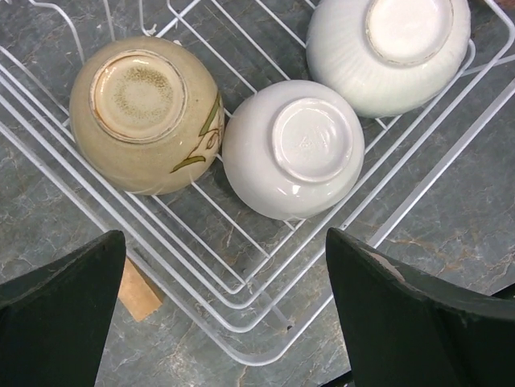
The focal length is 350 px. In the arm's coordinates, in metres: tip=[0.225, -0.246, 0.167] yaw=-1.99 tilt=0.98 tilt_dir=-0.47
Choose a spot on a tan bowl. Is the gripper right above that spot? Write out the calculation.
Tan bowl: pixel (146, 113)
Spot straight below the gripper: (212, 232)
Offset right in the image ≈ -0.044 m
Offset up in the image ≈ 0.074 m
Image right, in the arm's axes = (cos(yaw), sin(yaw)) = (cos(-1.99), sin(-1.99)) = (-0.407, -0.913)
Image up, in the arm's axes = (-sin(yaw), cos(yaw)) = (0.913, -0.407)
Move = offset right × image right + offset up × image up = -0.044 × (-0.407, -0.913) + 0.074 × (0.913, -0.407) = (0.085, 0.010) m
Goal = tip + move = (0.225, -0.246) + (0.085, 0.010) = (0.310, -0.236) m
Distance to move = √(0.085² + 0.010²) = 0.086 m
Lined up (within 0.02 m)? 0.086 ≥ 0.02, so no
